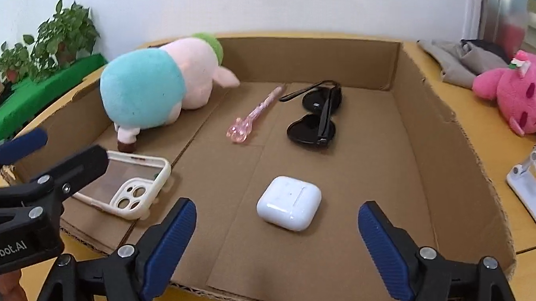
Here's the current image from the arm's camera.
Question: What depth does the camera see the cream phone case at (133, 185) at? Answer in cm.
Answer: The depth is 21 centimeters.

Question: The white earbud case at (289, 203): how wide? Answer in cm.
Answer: I'd estimate 4 centimeters.

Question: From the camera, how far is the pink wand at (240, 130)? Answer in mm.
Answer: 269 millimeters from the camera.

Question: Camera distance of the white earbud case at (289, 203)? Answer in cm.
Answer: 17 centimeters from the camera.

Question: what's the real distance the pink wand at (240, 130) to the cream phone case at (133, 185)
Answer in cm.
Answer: Straight line: 13 centimeters.

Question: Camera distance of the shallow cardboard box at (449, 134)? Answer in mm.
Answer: It's about 159 millimeters away.

